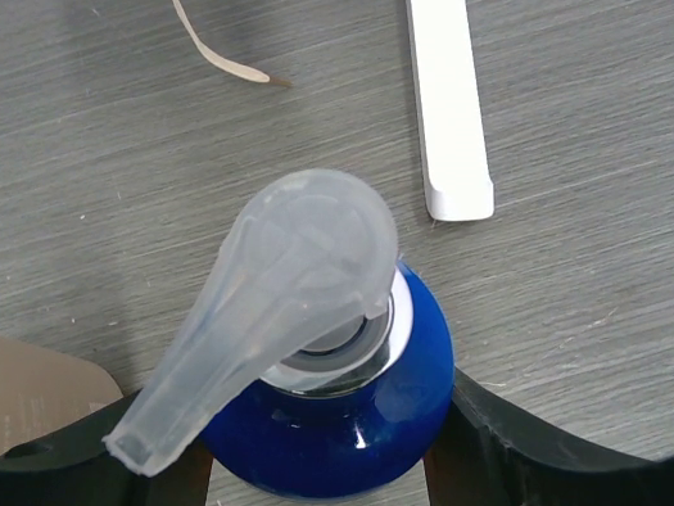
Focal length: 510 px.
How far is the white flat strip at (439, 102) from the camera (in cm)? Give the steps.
Real size ≈ 3.1 cm
Edges: (416, 105), (477, 98)
Apparent size = √((477 - 416)² + (105 - 98)²) = 61 px
Depth = focal length × real size / apparent size = 510 × 3.1 / 61 = 25.9 cm
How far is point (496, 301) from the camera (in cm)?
24.8
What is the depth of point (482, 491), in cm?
7.9
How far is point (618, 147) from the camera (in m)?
0.265
